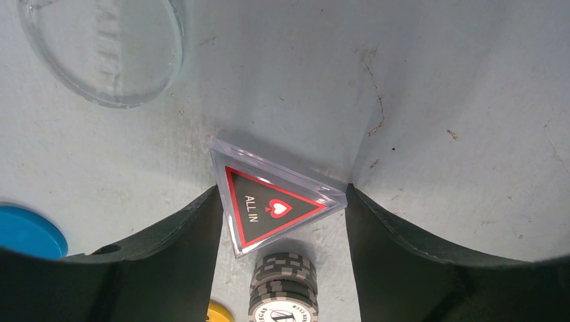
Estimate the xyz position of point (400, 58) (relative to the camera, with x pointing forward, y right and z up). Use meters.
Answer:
(0.117, 0.046, 0.042)

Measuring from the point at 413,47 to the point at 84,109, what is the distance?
0.146m

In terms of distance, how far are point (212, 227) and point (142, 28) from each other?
8.4 centimetres

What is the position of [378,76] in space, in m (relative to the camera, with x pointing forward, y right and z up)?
(0.121, 0.038, 0.036)

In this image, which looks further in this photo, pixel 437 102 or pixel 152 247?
pixel 437 102

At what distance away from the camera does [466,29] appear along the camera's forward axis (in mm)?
111

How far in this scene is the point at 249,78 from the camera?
0.123m

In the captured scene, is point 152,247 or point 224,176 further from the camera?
point 224,176

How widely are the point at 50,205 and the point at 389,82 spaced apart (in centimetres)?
19.1

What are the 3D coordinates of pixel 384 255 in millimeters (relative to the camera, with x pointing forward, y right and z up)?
(90, 30, -29)

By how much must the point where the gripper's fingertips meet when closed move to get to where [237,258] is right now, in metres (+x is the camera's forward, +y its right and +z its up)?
(0.015, -0.027, -0.039)

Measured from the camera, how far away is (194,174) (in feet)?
0.486

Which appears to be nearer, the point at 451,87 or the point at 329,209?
the point at 451,87

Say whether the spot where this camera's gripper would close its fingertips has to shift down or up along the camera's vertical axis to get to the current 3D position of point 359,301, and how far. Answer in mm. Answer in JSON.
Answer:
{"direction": "down", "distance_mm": 42}

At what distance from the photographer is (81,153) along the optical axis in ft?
0.473

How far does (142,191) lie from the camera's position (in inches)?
6.09

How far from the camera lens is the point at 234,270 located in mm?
184

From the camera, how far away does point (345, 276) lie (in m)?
0.185

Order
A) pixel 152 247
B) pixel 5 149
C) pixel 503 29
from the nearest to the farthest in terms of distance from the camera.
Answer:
pixel 152 247
pixel 503 29
pixel 5 149

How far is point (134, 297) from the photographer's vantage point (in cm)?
6.1

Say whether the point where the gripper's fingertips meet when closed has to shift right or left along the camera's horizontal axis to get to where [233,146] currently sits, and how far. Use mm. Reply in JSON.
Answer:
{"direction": "left", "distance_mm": 24}

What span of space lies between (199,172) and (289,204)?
0.049 meters

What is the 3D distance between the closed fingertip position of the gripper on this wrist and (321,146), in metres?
0.032

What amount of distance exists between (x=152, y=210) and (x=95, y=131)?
5.1 cm

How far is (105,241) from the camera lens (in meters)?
0.175

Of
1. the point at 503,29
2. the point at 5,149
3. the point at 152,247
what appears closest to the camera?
the point at 152,247

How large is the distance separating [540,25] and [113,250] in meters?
0.163
